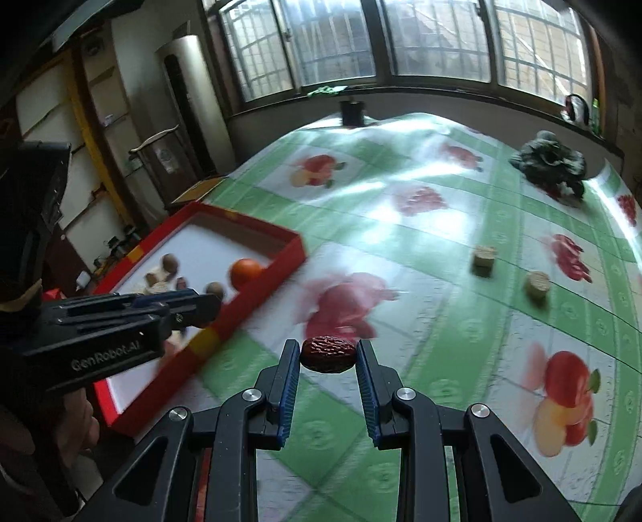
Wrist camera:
Question: In terms of distance to the camera, which is greater: point (127, 197) or the wrinkled red date seen at (328, 354)?
Answer: point (127, 197)

Question: In terms of distance to the camera, which is greater: point (494, 232) or point (381, 155)?
Answer: point (381, 155)

Question: In terms of distance to the camera, which is greater: point (227, 290) or point (214, 326)?
Answer: point (227, 290)

Question: In terms of distance to the camera, which is greater: point (163, 397) or point (131, 371)?
Answer: point (131, 371)

Question: how far apart point (163, 397) and the wrinkled red date seen at (328, 354)
Measure in inches.
Answer: about 6.3 inches

